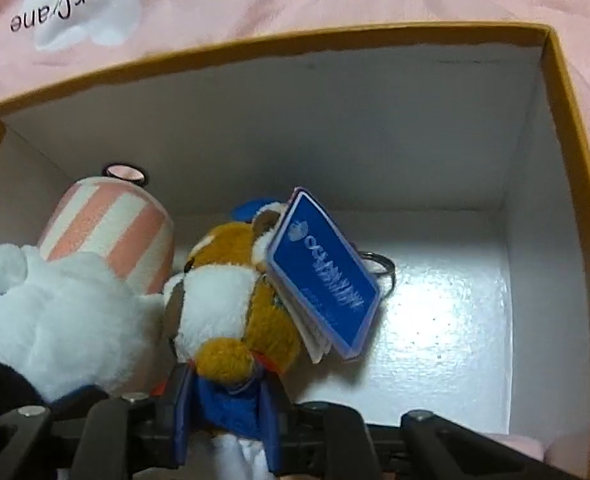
- depth from camera for the spot at (0, 396)
Tell me briefly.
- Its depth is about 0.114 meters.
- Depth of the blue tag at (325, 278) from the viewer? Tell me briefly.
- It's roughly 0.168 meters from the lens.
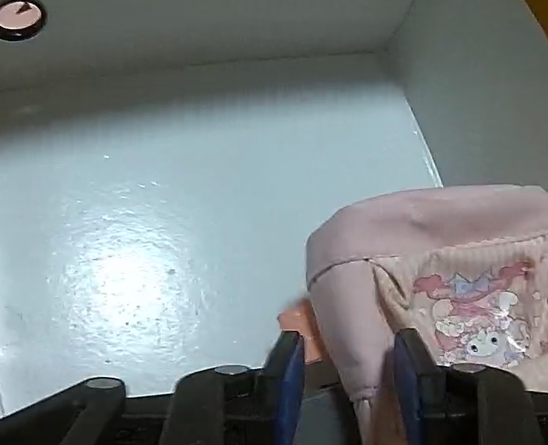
- depth from camera for the spot at (43, 97)
Tell me briefly.
- Its depth is about 0.244 meters.
- Depth of the pink pouch at (473, 278) from the viewer? Tell me briefly.
- It's roughly 0.178 meters from the lens.
